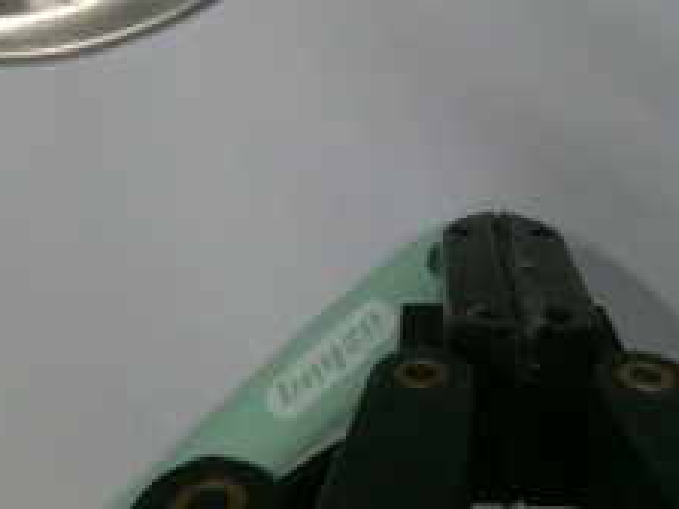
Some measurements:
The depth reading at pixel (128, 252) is 13 centimeters.
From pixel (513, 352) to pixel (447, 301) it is 1 centimeter.
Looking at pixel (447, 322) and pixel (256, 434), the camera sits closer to pixel (447, 322).
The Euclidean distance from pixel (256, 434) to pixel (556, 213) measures 6 centimeters.
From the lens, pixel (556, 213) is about 11 centimeters away.
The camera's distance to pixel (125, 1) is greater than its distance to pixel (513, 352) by 7 centimeters.
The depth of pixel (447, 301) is 8 centimeters.
